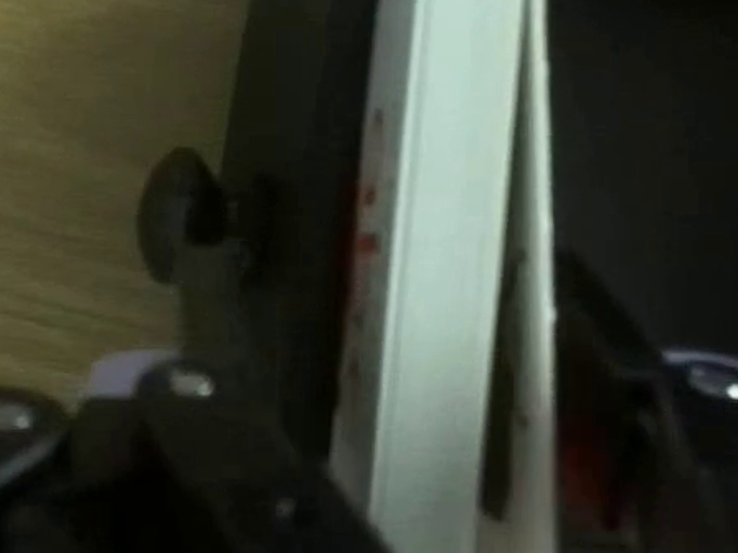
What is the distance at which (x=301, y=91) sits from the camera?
180mm

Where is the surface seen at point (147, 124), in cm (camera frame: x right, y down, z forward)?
(-4.3, -3.0, 23.1)

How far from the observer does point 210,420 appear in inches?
4.68

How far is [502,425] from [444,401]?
0.010 metres

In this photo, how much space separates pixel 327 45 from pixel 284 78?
2.2cm

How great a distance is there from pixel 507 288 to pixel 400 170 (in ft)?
0.066

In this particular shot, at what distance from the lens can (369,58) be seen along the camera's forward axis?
0.168 meters

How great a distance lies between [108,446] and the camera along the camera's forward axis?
0.123m

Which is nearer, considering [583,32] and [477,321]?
[477,321]

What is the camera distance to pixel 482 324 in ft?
0.486

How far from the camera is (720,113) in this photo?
27.0 cm

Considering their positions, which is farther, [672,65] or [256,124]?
[672,65]

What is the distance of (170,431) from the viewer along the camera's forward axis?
4.61 inches

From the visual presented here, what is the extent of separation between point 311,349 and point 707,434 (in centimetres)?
5.8

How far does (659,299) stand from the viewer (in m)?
0.269

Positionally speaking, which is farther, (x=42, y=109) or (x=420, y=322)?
(x=42, y=109)

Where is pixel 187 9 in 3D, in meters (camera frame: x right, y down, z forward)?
(-0.035, -0.053, 0.233)

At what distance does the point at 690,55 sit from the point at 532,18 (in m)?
0.127

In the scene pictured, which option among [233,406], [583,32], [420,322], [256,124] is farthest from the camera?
[583,32]

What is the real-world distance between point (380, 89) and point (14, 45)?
93 millimetres

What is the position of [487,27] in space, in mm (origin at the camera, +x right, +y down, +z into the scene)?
(14, -30, 148)

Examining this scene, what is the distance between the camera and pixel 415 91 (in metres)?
0.146

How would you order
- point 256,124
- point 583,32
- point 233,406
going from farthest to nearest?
point 583,32 → point 256,124 → point 233,406
